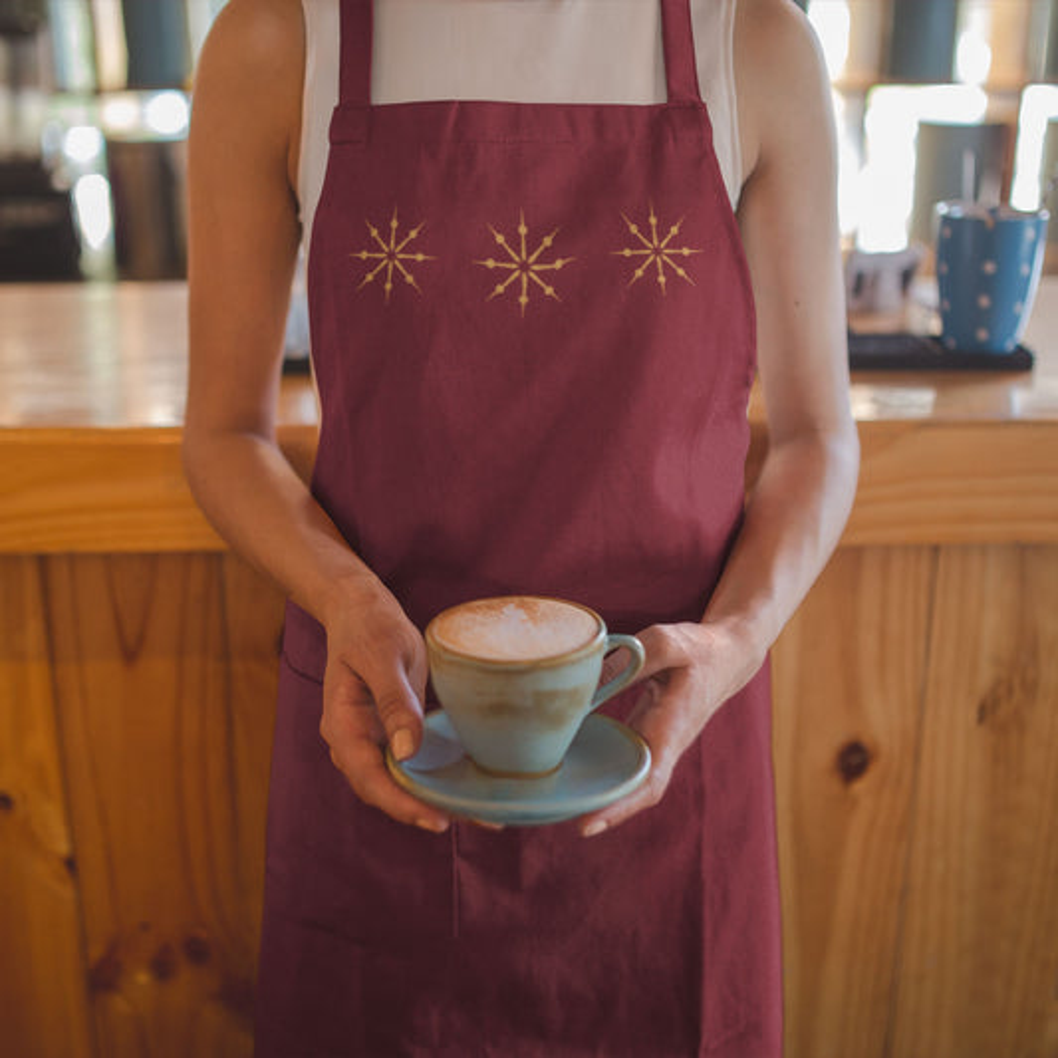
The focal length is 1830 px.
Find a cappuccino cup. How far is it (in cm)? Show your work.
Position in the image: (523, 677)
Edges: (437, 697), (642, 648)
Size in the image = √((642 − 437)² + (697 − 648)²) = 211 px
Actual size ≈ 11.6 cm
Distance from the camera = focal length × actual size / size in the image = 1830 × 11.6 / 211 = 100.6 cm
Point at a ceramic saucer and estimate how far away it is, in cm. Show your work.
Position in the image: (525, 798)
Edges: (397, 781), (648, 771)
Size in the image = √((648 − 397)² + (781 − 771)²) = 251 px
Actual size ≈ 14.0 cm
Distance from the camera = focal length × actual size / size in the image = 1830 × 14.0 / 251 = 102.1 cm
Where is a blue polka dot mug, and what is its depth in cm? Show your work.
Position in the image: (987, 274)
Edges: (979, 352), (993, 207)
Size in the image = √((993 − 979)² + (352 − 207)²) = 146 px
Actual size ≈ 12.5 cm
Distance from the camera = focal length × actual size / size in the image = 1830 × 12.5 / 146 = 156.7 cm
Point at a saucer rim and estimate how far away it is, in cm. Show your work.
Position in the image: (529, 804)
Edges: (401, 789), (648, 773)
Size in the image = √((648 − 401)² + (789 − 773)²) = 248 px
Actual size ≈ 13.3 cm
Distance from the camera = focal length × actual size / size in the image = 1830 × 13.3 / 248 = 98.1 cm
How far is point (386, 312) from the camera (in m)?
1.163
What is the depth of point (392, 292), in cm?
115.9
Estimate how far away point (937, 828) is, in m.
1.556
